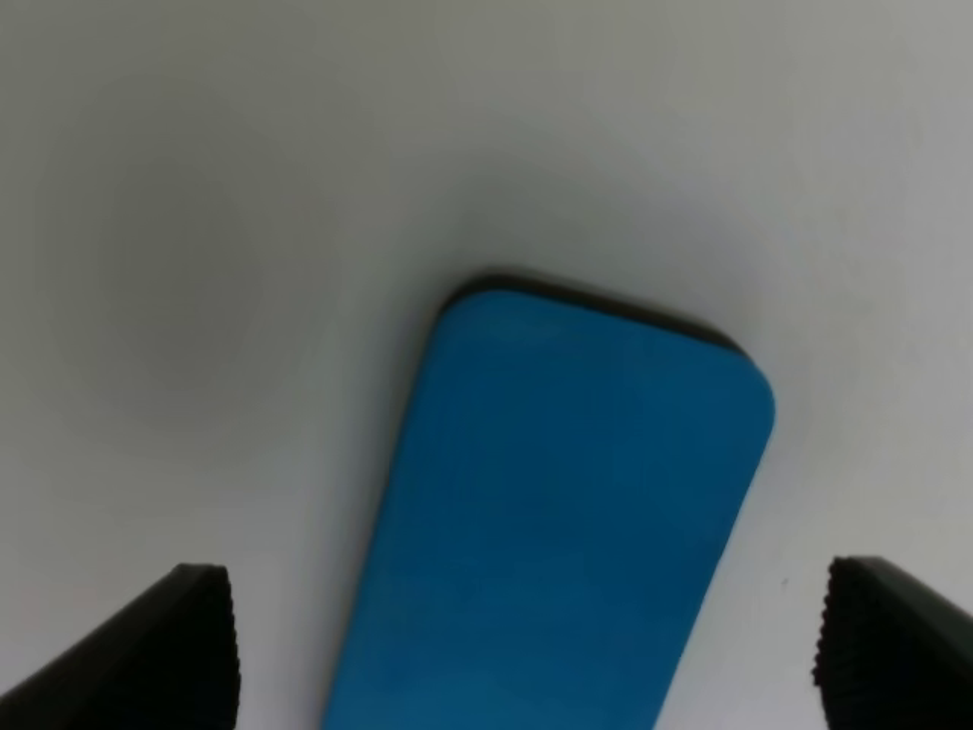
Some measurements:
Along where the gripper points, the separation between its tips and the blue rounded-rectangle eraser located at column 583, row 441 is 16 millimetres.
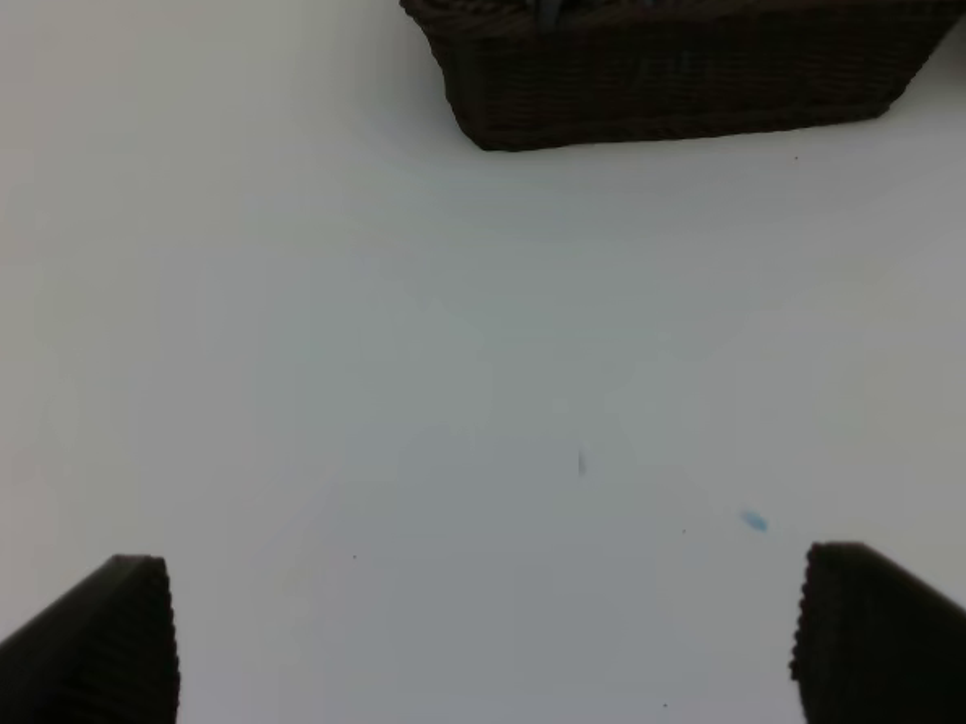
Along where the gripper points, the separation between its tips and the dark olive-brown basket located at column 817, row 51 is 398 millimetres.
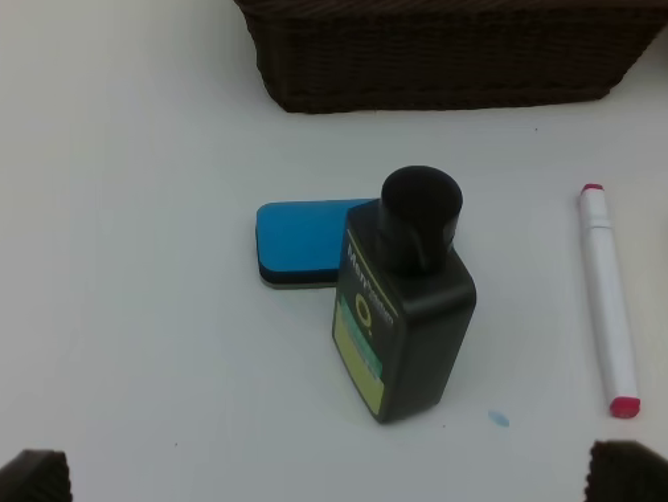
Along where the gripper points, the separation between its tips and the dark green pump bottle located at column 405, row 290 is 194 millimetres.
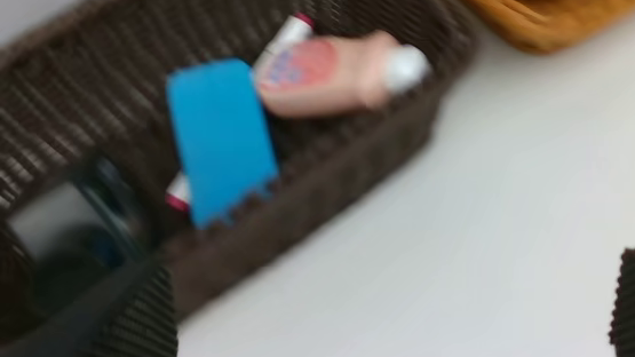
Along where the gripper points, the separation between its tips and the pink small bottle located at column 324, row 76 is 273 millimetres.
